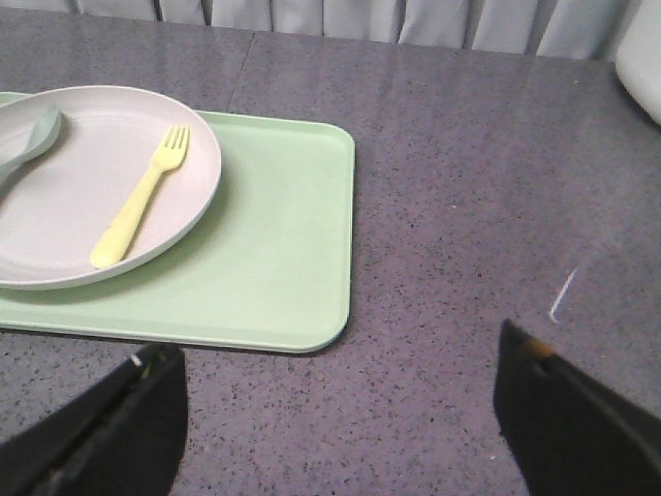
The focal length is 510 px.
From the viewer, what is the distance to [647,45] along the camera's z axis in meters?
0.550

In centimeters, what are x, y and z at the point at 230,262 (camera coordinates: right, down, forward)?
(-7.2, 2.0, 38.1)

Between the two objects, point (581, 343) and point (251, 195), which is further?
point (251, 195)

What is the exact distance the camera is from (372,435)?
0.296 m

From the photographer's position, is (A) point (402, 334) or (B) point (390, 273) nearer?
(A) point (402, 334)

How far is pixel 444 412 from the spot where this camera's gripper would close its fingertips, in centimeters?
21.8

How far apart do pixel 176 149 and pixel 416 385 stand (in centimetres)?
30.4

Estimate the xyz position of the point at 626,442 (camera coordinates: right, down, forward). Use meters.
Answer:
(0.041, 0.029, 0.071)

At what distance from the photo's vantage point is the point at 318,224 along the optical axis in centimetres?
41.6

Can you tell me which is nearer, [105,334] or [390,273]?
[105,334]

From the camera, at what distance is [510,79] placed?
62.7 cm

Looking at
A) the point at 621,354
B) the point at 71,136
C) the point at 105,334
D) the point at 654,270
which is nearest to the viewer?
the point at 105,334

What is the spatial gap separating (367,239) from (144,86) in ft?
1.041

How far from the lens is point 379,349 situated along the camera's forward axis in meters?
0.338

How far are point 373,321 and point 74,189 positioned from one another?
269 mm

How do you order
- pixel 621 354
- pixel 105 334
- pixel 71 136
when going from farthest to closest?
pixel 71 136, pixel 621 354, pixel 105 334

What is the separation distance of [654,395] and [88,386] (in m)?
0.353

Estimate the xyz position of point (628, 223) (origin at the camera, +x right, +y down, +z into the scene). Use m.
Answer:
(0.263, -0.011, 0.449)

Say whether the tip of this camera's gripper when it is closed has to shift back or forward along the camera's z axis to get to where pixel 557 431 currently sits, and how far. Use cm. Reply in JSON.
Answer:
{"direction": "back", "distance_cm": 2.9}

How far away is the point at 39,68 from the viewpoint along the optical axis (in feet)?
1.851

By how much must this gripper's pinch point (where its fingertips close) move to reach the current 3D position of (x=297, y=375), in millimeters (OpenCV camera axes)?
(-21, 56, 203)

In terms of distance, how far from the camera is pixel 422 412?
30.8 cm

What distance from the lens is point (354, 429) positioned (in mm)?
298

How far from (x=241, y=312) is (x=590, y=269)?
0.274m

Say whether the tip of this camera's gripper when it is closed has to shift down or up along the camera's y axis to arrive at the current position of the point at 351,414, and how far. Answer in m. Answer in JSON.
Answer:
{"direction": "down", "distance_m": 0.075}

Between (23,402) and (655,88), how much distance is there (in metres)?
0.628

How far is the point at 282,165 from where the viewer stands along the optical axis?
0.470 m
